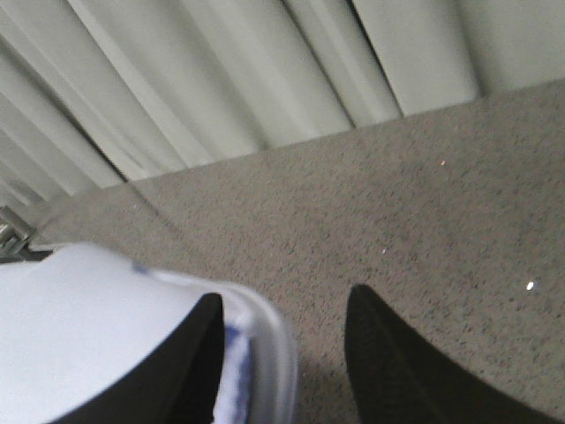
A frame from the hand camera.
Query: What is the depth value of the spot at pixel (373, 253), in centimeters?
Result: 41.9
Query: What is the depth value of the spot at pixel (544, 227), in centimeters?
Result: 34.2
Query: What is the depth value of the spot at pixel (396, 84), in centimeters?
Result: 54.1
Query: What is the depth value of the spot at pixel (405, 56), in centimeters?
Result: 50.8
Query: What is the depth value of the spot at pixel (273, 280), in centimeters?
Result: 46.9
